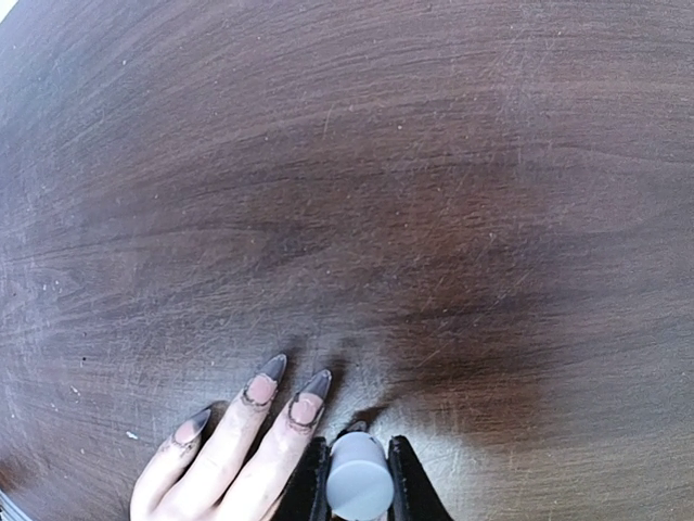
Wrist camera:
### Depth check: which is nearer the camera, the spot at pixel [195, 218] or the spot at pixel [349, 289]?
the spot at pixel [349, 289]

### The spot at pixel [110, 462] is further than the spot at pixel [282, 348] by how much? In cm, please.
~3.8 centimeters

### Say which is more distant from the camera: the spot at pixel [467, 176] or the spot at pixel [251, 242].
the spot at pixel [251, 242]

### What's the distance from my viewpoint to the spot at pixel [207, 269]? In cm, please.
~15.0 centimeters

